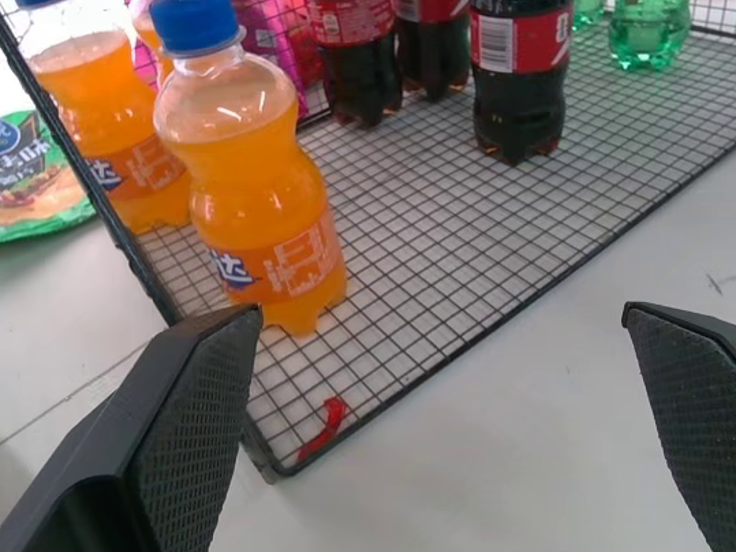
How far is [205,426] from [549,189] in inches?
11.78

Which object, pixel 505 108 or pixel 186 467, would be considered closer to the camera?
pixel 186 467

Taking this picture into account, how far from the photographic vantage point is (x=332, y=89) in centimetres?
40.2

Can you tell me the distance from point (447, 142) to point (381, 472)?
0.827ft

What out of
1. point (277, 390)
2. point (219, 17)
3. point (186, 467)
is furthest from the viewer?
point (277, 390)

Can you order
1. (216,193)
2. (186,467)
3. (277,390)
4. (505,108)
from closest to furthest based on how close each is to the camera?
(186,467) → (216,193) → (277,390) → (505,108)

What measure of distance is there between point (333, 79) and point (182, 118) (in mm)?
214

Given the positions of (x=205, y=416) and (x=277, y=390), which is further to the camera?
(x=277, y=390)

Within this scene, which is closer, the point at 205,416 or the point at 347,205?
the point at 205,416

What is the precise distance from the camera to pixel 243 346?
0.096 m

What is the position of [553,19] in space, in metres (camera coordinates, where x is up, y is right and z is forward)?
(0.143, 0.103, 0.291)

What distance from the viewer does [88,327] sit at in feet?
1.037

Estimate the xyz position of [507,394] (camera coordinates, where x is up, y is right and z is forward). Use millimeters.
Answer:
(-52, 61, 233)

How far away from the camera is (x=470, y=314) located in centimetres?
26.9

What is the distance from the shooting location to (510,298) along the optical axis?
272mm

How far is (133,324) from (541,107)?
10.85 inches

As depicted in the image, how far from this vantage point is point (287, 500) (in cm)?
21.7

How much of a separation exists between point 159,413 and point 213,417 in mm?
15

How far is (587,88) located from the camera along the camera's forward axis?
416mm

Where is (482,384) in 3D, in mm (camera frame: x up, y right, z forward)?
(-49, 51, 240)

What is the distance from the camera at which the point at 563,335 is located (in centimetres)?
25.0

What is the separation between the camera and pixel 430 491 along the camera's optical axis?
20.8cm

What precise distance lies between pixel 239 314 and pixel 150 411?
0.105 ft
